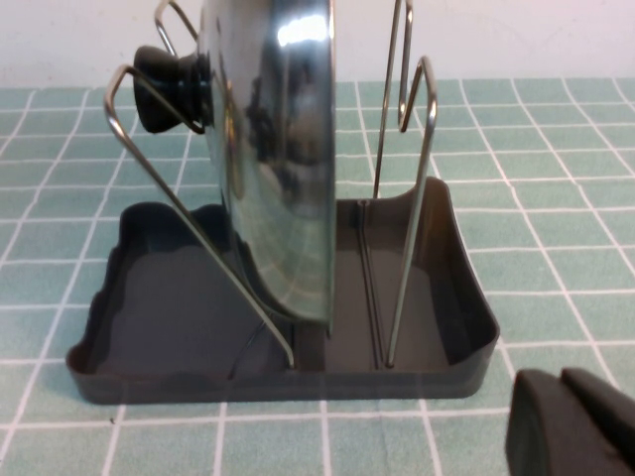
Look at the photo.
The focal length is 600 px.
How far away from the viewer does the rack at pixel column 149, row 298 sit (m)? 0.353 metres.
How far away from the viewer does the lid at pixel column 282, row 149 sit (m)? 0.197 metres.
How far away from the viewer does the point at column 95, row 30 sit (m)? 0.523 metres.
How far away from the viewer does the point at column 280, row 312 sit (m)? 0.252 metres.
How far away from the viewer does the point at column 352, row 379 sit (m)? 0.297 metres.
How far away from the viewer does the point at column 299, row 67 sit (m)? 0.184 metres.
